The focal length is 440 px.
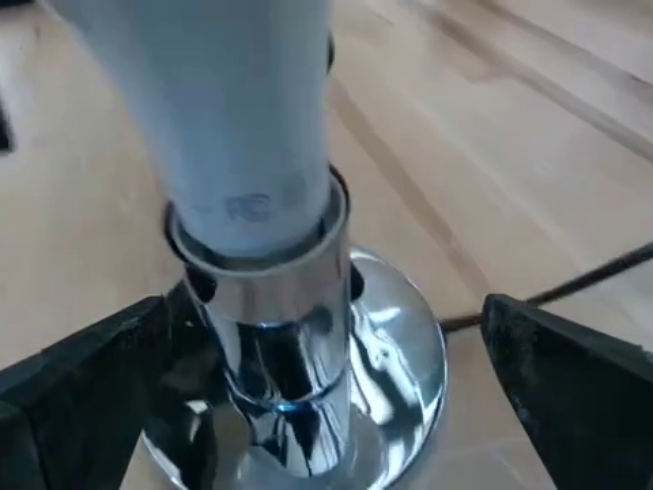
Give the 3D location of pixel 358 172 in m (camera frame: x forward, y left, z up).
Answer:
(0.222, -0.015, 0.036)

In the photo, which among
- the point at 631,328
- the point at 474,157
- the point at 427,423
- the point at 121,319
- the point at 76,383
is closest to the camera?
the point at 76,383

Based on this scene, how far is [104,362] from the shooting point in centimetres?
7.1

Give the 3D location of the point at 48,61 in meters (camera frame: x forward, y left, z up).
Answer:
(0.318, 0.213, 0.141)

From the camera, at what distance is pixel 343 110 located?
25.9 centimetres

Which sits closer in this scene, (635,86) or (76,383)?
(76,383)

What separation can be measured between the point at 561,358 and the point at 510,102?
211 mm

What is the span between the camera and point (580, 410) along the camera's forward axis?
0.269 ft

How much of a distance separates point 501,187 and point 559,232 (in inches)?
1.30

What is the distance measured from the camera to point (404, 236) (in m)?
0.193

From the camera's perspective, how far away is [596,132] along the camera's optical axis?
23.8 centimetres

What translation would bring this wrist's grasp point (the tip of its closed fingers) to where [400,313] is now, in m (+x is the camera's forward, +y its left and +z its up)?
(0.055, -0.026, -0.007)

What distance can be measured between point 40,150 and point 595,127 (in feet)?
1.006

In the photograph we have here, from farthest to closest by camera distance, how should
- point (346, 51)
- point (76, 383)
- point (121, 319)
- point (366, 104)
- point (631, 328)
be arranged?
point (346, 51) → point (366, 104) → point (631, 328) → point (121, 319) → point (76, 383)

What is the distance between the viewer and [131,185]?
0.218 m

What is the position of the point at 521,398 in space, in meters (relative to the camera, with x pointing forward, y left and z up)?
(0.098, -0.042, -0.033)

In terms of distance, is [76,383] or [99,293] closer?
[76,383]

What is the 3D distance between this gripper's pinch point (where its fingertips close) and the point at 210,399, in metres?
0.052

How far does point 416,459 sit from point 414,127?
17.2 centimetres

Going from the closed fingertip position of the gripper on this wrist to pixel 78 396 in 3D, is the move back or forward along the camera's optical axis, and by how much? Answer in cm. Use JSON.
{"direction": "back", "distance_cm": 4.6}

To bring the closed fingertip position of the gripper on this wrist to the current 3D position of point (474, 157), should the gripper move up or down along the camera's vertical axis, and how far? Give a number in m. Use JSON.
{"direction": "up", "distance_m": 0.063}

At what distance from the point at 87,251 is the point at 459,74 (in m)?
0.238

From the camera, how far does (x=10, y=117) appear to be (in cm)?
26.6

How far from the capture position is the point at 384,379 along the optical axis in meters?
0.146

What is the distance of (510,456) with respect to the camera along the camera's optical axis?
13.6 centimetres

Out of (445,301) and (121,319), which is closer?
(121,319)

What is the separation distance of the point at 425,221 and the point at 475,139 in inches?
2.69
